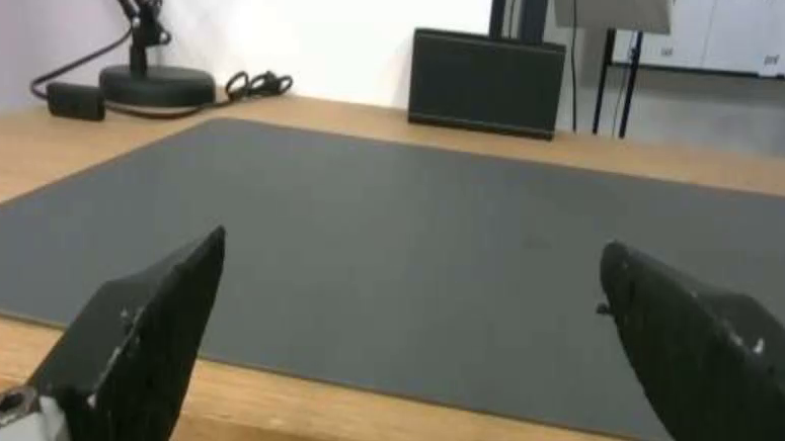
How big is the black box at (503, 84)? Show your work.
True size ≈ 19.9 cm
Endpoints: (411, 73), (559, 92)
Size in the image = √((559 - 411)² + (92 - 73)²) = 149 px
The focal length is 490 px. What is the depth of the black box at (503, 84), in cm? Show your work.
Depth = focal length · true size / size in the image = 490 · 19.9 / 149 = 65.4 cm
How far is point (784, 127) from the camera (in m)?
2.852
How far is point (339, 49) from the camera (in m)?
0.799
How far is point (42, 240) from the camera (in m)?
0.269
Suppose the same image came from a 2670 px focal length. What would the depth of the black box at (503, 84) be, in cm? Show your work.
Depth = focal length · true size / size in the image = 2670 · 19.9 / 149 = 356.6 cm
